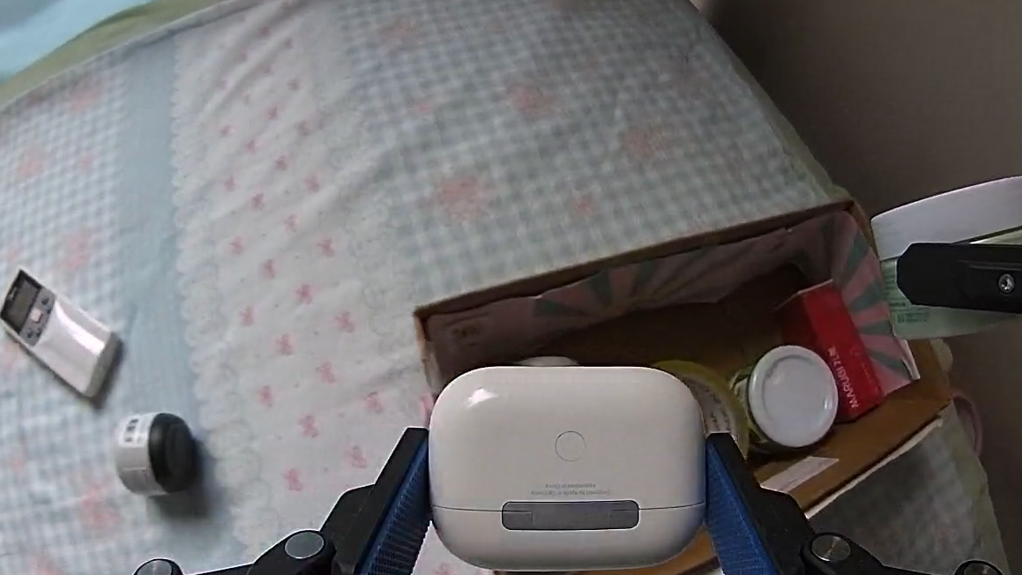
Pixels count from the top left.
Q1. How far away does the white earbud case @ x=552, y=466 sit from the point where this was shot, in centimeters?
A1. 10.0 cm

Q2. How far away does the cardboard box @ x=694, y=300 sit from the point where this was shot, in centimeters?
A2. 39.8 cm

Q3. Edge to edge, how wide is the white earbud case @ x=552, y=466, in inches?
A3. 2.1 in

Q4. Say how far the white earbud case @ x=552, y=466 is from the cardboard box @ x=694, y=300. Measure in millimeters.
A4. 315 mm

